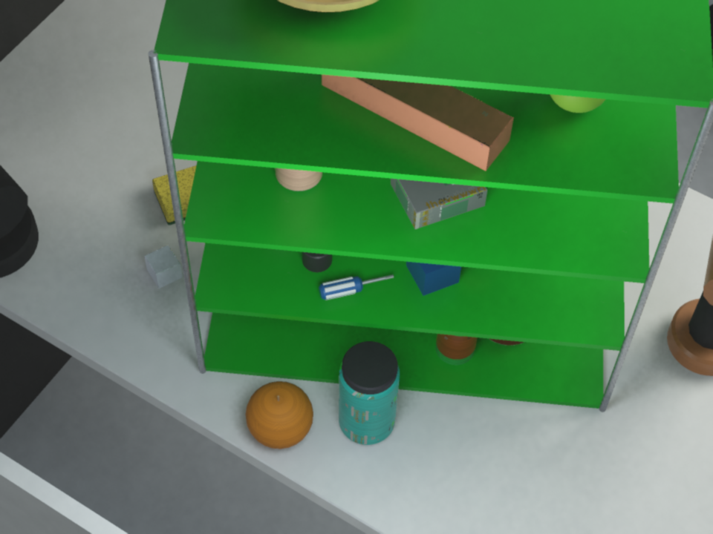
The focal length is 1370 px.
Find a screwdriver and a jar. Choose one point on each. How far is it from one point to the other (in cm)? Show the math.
Screwdriver: at (344, 286), depth ≈ 162.1 cm
Jar: at (368, 392), depth ≈ 158.6 cm
Difference in the image plane ≈ 12.6 cm
Depth difference = 162.1 - 158.6 = 3.5 cm
Distance = √(difference in the image plane² + depth difference²) = √(12.6² + 3.5²) = 13.1 cm
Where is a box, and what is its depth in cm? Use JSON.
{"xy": [433, 114], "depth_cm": 136.1}
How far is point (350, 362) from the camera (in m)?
1.599
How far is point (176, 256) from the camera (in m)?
1.851
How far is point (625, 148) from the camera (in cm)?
139.1
